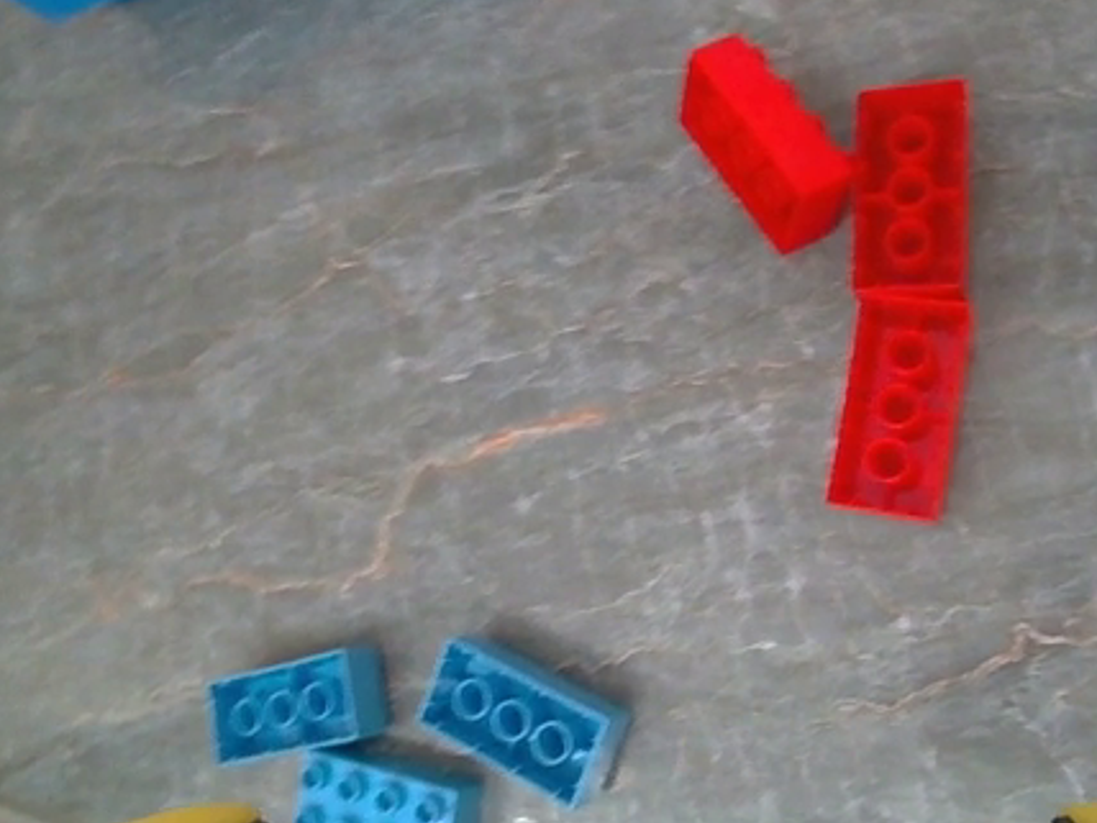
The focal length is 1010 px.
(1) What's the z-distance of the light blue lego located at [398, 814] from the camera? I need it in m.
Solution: About 0.340 m
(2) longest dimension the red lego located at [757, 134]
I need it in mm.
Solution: About 69 mm
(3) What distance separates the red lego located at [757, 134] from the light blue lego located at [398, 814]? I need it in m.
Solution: About 0.251 m
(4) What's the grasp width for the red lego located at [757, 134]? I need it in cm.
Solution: About 3.4 cm
